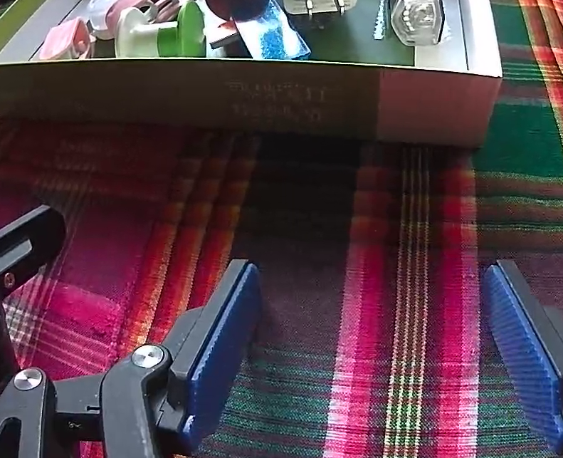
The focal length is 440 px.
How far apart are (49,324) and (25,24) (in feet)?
0.56

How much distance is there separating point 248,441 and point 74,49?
18.4 centimetres

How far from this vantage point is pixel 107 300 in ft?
0.45

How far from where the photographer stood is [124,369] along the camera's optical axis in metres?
0.08

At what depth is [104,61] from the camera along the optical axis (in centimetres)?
14.1

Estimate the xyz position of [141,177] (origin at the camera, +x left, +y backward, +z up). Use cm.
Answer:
(5.4, -16.0, 1.8)

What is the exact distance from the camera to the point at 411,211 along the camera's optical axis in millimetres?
135

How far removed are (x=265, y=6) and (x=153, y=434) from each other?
171 mm

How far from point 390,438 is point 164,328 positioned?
2.84 inches

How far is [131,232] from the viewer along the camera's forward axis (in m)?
0.15

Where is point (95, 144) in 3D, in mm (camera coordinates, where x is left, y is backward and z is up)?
(81, -173, 32)

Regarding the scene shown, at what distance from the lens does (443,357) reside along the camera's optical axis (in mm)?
112

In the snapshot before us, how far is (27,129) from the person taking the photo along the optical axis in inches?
7.37

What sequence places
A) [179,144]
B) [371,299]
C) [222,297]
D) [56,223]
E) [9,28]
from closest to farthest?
[222,297]
[371,299]
[56,223]
[179,144]
[9,28]

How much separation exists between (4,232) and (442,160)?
0.492 ft

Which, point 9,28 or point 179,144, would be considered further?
point 9,28

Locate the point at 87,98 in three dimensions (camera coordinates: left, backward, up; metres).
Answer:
(0.081, -0.162, 0.049)

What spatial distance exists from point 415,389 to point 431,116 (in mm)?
85

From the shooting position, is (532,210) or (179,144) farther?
(179,144)

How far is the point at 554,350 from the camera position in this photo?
0.232 ft

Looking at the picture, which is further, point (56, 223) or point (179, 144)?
point (179, 144)

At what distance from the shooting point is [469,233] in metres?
0.13

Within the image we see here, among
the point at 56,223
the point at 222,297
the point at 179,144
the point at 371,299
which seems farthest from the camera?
the point at 179,144
